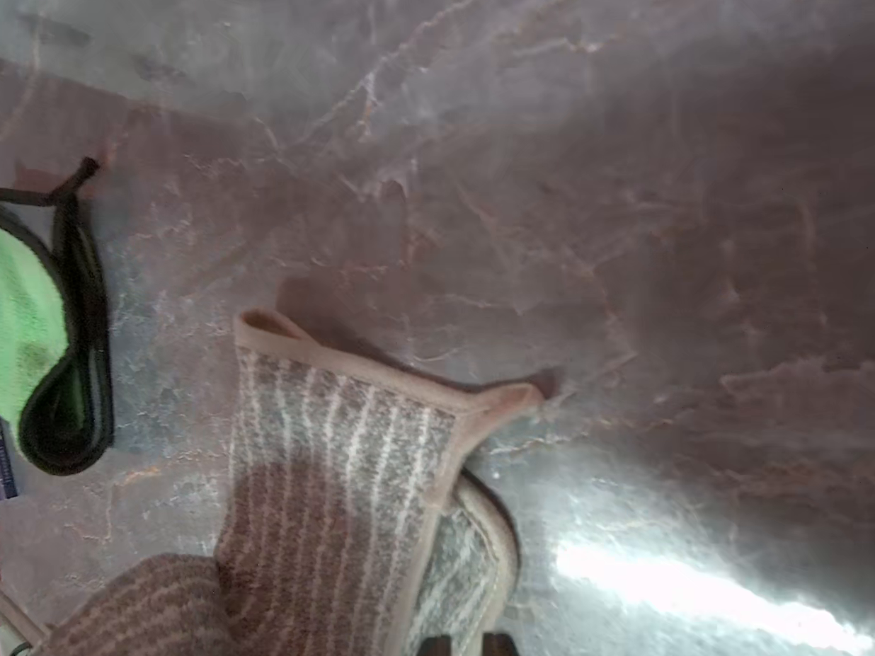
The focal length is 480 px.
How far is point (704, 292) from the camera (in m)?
0.116
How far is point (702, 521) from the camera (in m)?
0.123
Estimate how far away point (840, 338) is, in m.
0.102
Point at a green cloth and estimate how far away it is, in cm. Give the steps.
Position in the image: (9, 321)
Opposite edges: (20, 189), (62, 476)
Span in the image = √((62 - 20)² + (476 - 189)²) = 290 px
Actual span ≈ 17.6 cm
Depth = focal length × actual span / span in the image = 480 × 17.6 / 290 = 29.1 cm
